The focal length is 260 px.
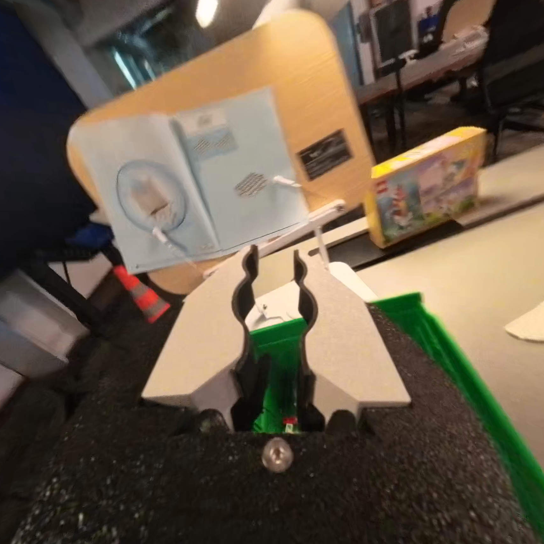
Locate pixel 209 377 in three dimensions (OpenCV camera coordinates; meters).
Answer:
(-0.017, 0.028, 0.067)

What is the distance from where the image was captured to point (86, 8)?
358.8 cm

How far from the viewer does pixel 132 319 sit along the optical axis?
2209mm

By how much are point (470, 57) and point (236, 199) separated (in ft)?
7.910

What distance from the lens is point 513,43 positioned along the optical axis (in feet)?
4.964

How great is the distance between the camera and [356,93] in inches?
86.11

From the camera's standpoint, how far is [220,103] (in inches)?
11.97

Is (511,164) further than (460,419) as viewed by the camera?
Yes

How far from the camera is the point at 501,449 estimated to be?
178 millimetres

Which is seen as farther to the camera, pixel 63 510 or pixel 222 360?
pixel 222 360

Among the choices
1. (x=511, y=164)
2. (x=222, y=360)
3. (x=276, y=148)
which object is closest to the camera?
(x=222, y=360)

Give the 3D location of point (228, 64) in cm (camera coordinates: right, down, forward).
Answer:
(-5.0, -23.7, 30.0)

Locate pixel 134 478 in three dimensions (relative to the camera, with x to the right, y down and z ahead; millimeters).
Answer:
(-25, 37, 45)

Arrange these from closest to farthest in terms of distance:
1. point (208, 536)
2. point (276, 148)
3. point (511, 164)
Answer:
point (208, 536) < point (276, 148) < point (511, 164)

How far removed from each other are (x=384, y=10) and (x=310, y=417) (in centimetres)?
223.2

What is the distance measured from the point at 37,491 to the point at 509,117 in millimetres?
3823

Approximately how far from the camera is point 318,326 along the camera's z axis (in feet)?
0.276

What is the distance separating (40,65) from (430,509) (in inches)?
85.37

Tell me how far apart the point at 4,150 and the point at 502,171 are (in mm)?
1701

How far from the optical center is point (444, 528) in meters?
0.040

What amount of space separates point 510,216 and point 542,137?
2352mm

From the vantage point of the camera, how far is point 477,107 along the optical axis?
68.78 inches
